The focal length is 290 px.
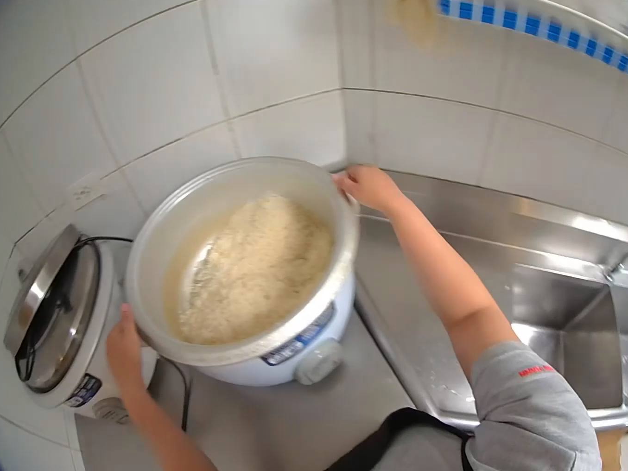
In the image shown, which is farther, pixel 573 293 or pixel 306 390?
pixel 573 293

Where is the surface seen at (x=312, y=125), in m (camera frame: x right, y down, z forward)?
(-0.012, -0.281, 0.699)

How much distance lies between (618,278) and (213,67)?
1273 mm

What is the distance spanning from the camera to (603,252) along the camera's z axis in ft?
1.784

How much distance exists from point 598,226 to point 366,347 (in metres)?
0.767

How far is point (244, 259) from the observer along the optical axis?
0.584 m

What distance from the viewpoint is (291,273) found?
0.571 meters

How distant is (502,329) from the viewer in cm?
27.5

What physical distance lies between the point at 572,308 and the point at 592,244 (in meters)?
0.275

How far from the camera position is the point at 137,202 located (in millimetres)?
656

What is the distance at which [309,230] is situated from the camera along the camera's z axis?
0.631m

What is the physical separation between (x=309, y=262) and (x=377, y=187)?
236 mm

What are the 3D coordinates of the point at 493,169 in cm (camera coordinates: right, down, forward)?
(46.9, -17.6, 62.8)

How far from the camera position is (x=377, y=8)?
45.4 cm

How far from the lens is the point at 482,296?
316 mm

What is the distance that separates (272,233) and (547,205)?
776mm

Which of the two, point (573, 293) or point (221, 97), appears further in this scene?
point (573, 293)

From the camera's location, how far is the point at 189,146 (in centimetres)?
61.9

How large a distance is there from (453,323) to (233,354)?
291 mm

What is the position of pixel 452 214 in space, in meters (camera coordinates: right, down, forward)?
(0.600, -0.091, 1.139)
